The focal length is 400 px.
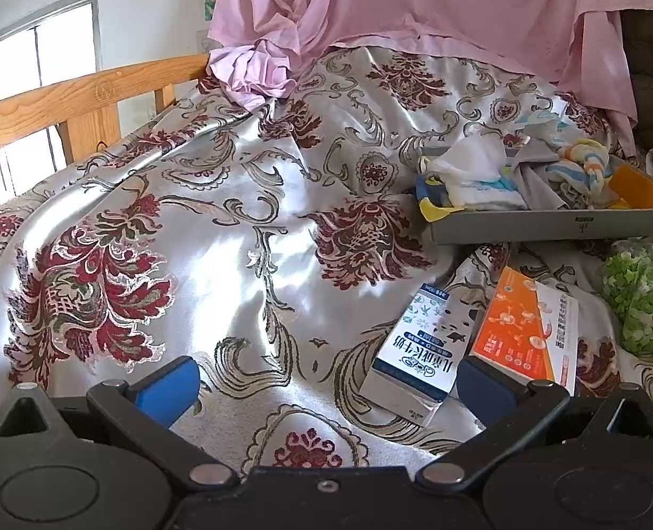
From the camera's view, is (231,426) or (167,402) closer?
(167,402)

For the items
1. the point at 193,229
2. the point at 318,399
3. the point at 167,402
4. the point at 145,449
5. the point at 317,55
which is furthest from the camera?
the point at 317,55

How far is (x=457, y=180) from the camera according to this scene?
0.412 m

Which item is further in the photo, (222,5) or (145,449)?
(222,5)

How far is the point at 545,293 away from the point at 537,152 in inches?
8.45

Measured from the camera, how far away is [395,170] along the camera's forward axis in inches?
22.79

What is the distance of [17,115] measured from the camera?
1.137ft

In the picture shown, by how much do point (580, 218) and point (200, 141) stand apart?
497mm

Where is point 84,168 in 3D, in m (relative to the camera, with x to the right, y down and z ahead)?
(-0.316, -0.126, 0.441)

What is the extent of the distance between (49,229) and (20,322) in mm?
110

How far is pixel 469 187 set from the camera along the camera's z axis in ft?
1.343

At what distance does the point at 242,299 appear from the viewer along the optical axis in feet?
0.959

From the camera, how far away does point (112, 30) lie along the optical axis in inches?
45.75

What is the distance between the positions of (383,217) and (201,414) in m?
0.288

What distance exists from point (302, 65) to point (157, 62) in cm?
38.5

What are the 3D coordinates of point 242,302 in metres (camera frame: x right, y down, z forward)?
(-0.062, 0.028, 0.291)

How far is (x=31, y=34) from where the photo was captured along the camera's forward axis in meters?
1.203

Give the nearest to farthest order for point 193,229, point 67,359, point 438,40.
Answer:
point 67,359 → point 193,229 → point 438,40

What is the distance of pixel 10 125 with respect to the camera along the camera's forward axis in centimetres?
34.0

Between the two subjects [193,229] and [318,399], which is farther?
[193,229]

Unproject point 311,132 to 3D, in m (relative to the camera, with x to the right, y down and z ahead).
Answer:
(-0.024, -0.214, 0.621)

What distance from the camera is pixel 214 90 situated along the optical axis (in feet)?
2.369

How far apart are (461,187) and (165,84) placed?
59.4cm
